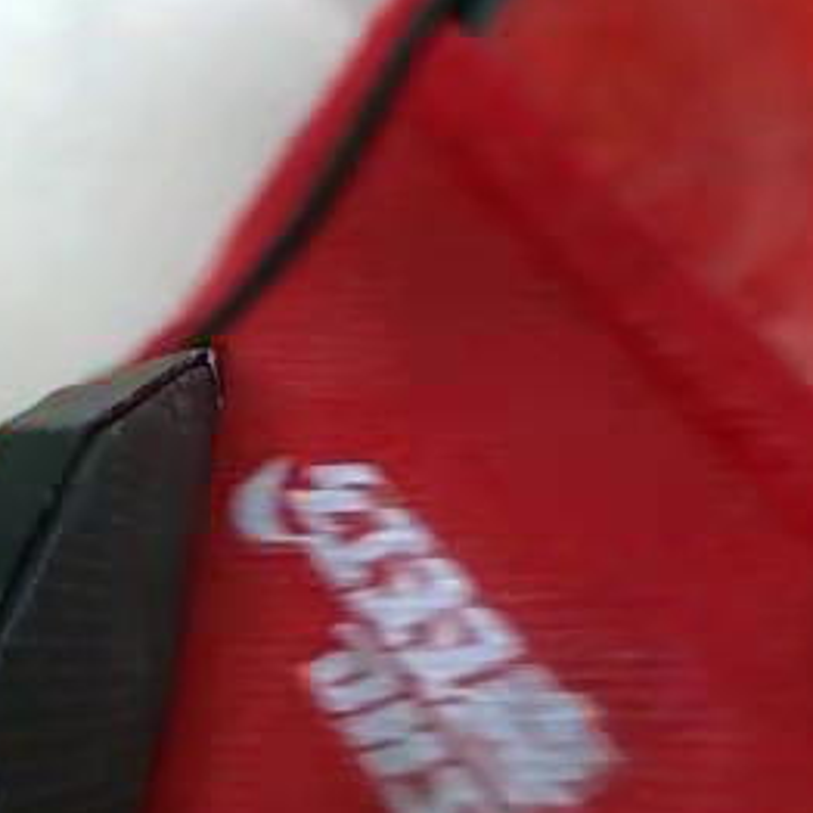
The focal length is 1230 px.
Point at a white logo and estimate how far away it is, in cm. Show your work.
Pixel: (417, 678)
Endpoints: (318, 704), (483, 598)
Size in pixels = sqrt((483 - 318)^2 + (704 - 598)^2) = 196 px
Real size: about 1.5 cm
Depth = focal length * real size / size in pixels = 1230 * 1.5 / 196 = 9.4 cm
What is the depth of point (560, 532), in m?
0.102
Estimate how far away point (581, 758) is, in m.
0.093
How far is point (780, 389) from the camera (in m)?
0.096
